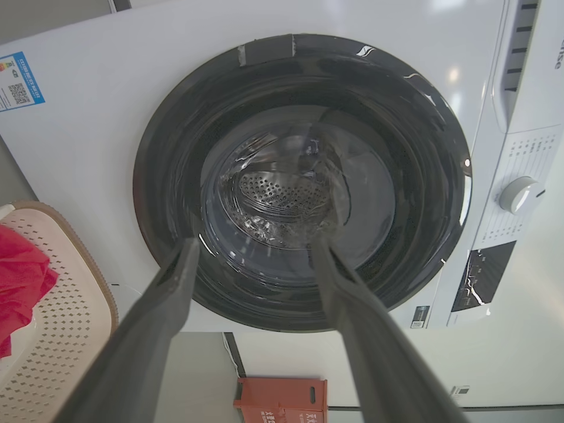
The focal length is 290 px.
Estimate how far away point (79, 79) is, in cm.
36.7
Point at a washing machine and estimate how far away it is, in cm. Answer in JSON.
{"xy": [248, 125], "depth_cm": 38.5}
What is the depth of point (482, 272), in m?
0.511
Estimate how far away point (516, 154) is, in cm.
38.9
